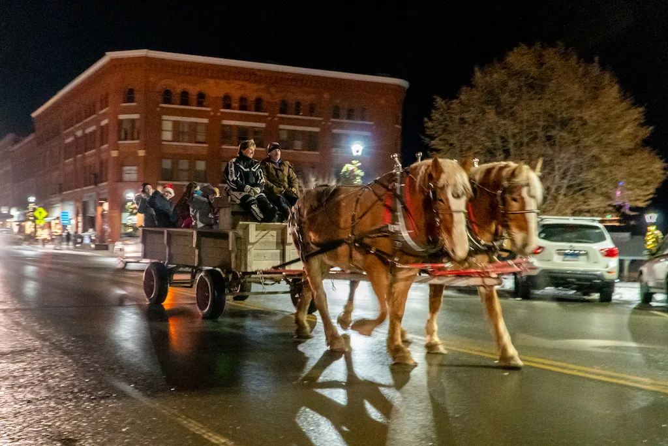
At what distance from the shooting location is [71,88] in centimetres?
6191

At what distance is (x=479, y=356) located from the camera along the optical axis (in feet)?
25.7

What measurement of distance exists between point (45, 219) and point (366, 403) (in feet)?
221

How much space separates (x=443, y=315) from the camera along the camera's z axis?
1161 centimetres

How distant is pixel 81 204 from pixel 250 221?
5467cm

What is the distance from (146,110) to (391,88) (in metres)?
20.1

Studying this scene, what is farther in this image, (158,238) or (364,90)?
(364,90)

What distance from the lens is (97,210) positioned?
54.8 meters

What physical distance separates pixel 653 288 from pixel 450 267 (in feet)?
28.8

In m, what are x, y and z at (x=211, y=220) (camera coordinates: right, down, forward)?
(-2.19, -0.05, 11.91)

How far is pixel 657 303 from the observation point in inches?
585

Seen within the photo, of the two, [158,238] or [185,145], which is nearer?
[158,238]

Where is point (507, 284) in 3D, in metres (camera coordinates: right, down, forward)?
(5.01, 1.77, 19.12)

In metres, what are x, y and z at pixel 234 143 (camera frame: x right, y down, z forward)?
(-7.93, -6.34, 52.88)

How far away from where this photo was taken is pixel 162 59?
165ft

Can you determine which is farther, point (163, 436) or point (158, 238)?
point (158, 238)

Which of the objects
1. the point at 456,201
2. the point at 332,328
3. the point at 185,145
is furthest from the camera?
the point at 185,145

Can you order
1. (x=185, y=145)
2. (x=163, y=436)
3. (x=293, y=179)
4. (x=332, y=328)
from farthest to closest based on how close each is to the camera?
(x=185, y=145) > (x=293, y=179) > (x=332, y=328) > (x=163, y=436)

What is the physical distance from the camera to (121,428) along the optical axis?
198 inches

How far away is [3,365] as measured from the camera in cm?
712

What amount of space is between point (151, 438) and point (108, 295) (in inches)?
388

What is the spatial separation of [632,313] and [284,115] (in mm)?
43269

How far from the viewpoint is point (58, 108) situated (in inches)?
2672
